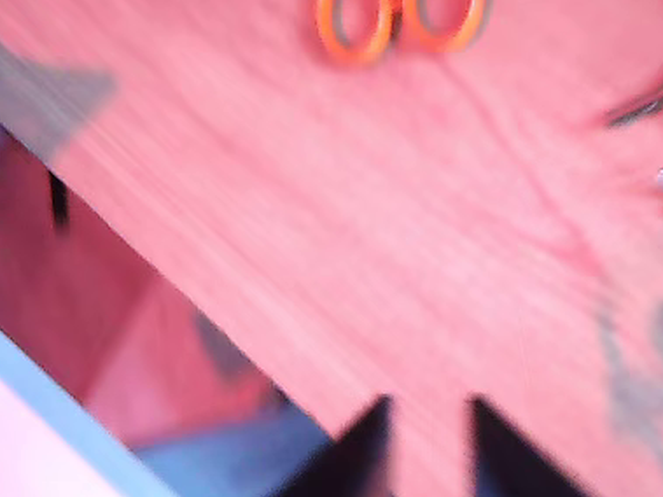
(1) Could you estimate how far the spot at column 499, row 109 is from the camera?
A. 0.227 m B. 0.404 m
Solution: A
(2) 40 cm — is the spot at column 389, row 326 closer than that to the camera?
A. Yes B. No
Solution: A
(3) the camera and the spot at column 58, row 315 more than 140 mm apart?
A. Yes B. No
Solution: A
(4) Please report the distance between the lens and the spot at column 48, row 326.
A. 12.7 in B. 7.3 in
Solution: A
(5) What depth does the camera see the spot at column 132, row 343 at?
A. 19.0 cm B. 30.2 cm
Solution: B
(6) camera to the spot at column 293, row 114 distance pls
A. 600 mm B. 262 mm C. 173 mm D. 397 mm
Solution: B
